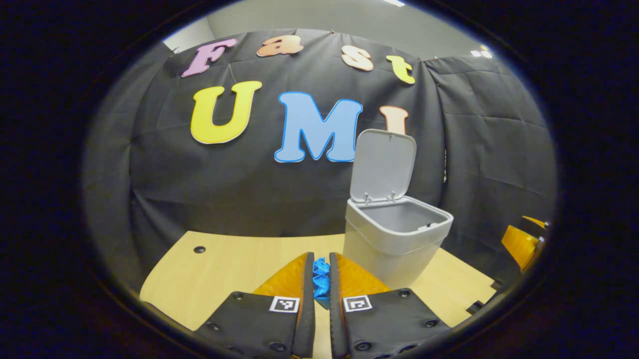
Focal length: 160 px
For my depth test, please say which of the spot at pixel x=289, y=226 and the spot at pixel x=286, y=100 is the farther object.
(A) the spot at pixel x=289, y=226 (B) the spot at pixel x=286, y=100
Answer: A
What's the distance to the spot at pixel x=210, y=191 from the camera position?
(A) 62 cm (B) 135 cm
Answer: A
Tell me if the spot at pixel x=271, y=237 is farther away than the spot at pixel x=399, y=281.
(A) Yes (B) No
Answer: A
